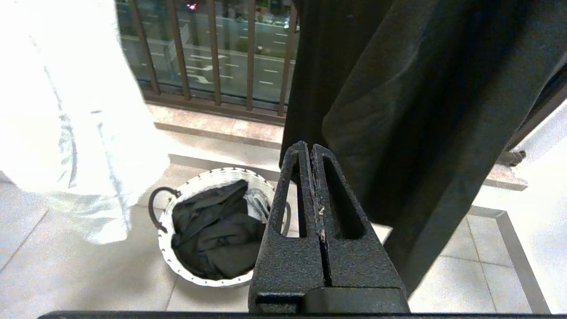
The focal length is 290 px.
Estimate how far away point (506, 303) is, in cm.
105.8
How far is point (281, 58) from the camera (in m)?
1.003
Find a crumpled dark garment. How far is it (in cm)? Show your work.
Pixel: (212, 235)
Opposite edges: (175, 252), (256, 219)
Apparent size = sqrt((256 - 175)^2 + (252 - 219)^2) = 87 px
True size: about 25.4 cm
Depth = focal length * true size / apparent size = 290 * 25.4 / 87 = 84.7 cm
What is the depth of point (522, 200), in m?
1.118
